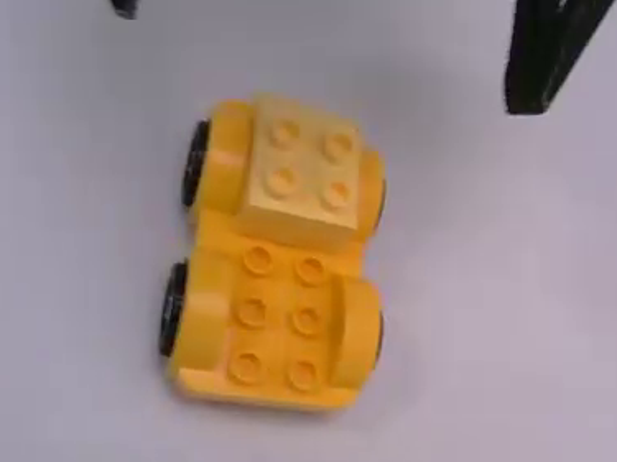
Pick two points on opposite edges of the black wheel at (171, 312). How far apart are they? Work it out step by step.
True span ≈ 2.6 cm
Endpoints: (164, 356), (180, 262)
Span in pixels = √((180 − 164)² + (356 − 262)²) = 95 px
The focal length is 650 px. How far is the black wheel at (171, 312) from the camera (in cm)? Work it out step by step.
Distance = focal length × true span / span in pixels = 650 × 2.6 / 95 = 17.8 cm
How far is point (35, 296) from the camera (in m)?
0.178
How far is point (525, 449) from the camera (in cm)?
22.9
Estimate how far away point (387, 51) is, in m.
0.267
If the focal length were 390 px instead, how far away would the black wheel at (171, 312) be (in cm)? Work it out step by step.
Distance = focal length × true span / span in pixels = 390 × 2.6 / 95 = 10.7 cm
